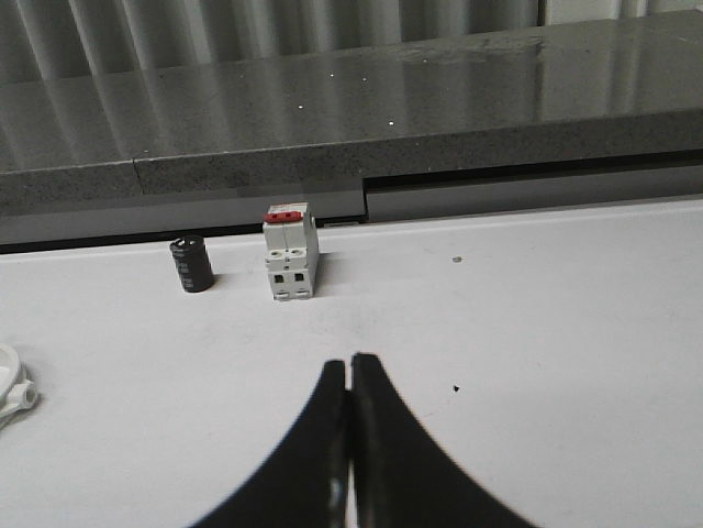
Q1. depth from camera for pixel 98,320
A1. 18.7 in.

Q2. From this vantage point, how far off is pixel 26,191?
A2. 22.6 in.

Q3. Camera-to-pixel 200,483 range?
A3. 12.3 in.

